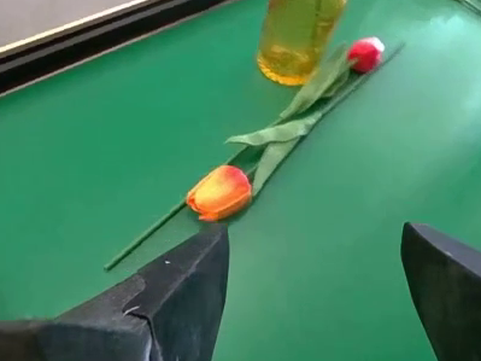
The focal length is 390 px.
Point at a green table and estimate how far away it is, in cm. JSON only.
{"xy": [71, 159], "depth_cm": 29.2}
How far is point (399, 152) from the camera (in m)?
0.372
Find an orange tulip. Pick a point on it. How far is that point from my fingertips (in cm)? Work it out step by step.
Where the fingertips would meet: at (316, 242), depth ≈ 11.0 cm
Orange tulip: at (218, 190), depth ≈ 27.9 cm
Forward = object depth − fingertip depth = 27.9 − 11.0 = 16.9 cm
Right of the fingertips ≈ -5.4 cm
Down from the fingertips ≈ -0.8 cm
Total distance = √(forward² + right² + down²) = √(16.9² + (-5.4)² + (-0.8)²) = 17.8 cm
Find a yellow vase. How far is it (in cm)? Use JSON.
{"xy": [304, 19], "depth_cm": 32.2}
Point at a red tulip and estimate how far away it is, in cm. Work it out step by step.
Pixel: (365, 52)
Edges: (354, 61), (381, 45)
Size in pixels = √((381 − 354)² + (61 − 45)²) = 31 px
Real size ≈ 3.3 cm
Depth = focal length × real size ÷ size in pixels = 390 × 3.3 ÷ 31 = 41.5 cm
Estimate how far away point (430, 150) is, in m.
0.383
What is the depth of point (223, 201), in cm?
27.8
